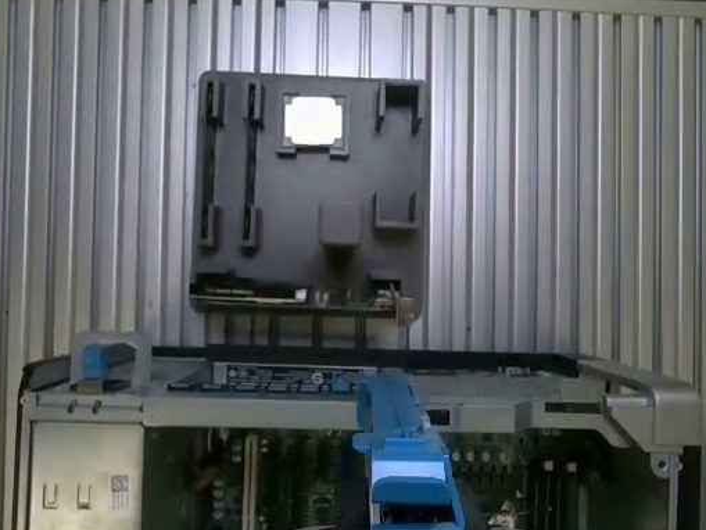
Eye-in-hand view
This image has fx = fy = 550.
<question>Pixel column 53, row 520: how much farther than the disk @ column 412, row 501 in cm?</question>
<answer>21.2 cm</answer>
